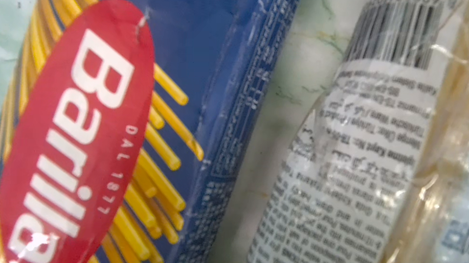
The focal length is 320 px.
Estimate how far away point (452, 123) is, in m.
0.087
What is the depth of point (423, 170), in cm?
8.7
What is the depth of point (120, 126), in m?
0.089
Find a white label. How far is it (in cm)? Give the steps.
Location: (333, 208)
Edge pixels: (281, 172), (394, 215)
Size in pixels = sqrt((394 - 281)^2 + (215 - 172)^2) = 121 px
True size ≈ 3.3 cm
Depth = focal length * true size / size in pixels = 320 * 3.3 / 121 = 8.7 cm
